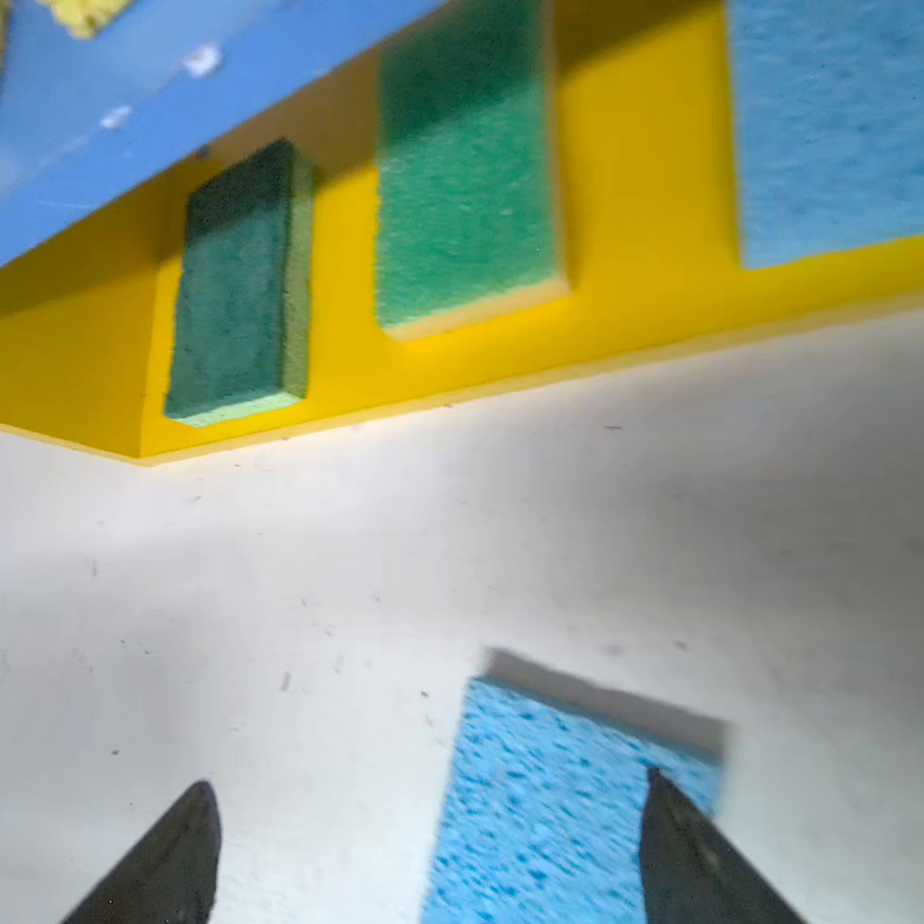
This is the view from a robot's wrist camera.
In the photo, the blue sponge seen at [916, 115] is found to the right of the gripper.
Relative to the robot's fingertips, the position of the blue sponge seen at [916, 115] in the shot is higher.
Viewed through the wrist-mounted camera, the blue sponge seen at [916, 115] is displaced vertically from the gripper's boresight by 10.4 centimeters up.
